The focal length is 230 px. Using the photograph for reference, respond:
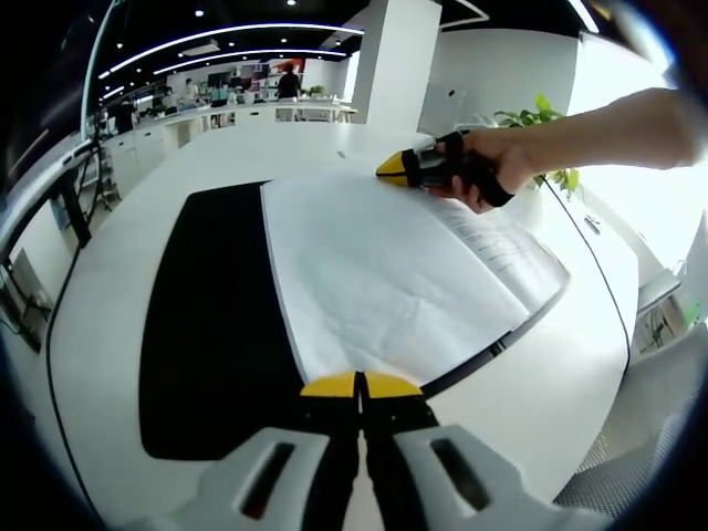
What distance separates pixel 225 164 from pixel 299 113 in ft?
13.679

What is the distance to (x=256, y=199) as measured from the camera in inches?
10.28

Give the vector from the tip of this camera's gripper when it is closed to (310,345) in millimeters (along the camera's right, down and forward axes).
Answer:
(-32, -11, 16)

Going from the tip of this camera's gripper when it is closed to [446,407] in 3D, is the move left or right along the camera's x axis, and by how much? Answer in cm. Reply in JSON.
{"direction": "right", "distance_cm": 4.8}

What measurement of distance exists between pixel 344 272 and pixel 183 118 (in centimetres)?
258.8

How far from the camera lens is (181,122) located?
1.695 m

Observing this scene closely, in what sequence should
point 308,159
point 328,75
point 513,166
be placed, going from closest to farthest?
point 513,166 → point 308,159 → point 328,75

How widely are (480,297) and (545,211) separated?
0.519 m

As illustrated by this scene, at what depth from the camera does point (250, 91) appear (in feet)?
10.464

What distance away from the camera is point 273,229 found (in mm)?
216

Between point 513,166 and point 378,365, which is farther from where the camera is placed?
point 513,166

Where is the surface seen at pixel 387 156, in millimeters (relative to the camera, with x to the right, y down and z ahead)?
(69, -250, 491)

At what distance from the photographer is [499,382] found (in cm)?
12.4

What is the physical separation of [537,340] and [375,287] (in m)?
0.154

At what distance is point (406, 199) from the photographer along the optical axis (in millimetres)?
285

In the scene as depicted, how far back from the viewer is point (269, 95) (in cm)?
349.4

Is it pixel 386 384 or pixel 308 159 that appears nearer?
pixel 386 384

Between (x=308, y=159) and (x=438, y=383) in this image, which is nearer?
(x=438, y=383)

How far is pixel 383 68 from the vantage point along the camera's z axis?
1965mm

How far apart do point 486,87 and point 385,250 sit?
3.268 metres

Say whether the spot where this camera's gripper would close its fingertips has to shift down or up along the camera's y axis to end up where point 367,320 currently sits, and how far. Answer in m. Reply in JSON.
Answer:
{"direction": "up", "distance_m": 0.023}

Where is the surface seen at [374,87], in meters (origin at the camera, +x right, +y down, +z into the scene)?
(0.198, -2.070, 2.136)

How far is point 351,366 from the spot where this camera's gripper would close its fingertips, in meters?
0.012

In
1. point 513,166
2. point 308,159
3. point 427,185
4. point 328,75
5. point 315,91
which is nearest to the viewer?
point 513,166

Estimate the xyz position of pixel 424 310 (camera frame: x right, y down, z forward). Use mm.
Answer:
(48, 32, 161)

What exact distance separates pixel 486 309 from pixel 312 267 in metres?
0.144

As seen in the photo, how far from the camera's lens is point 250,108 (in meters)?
1.651
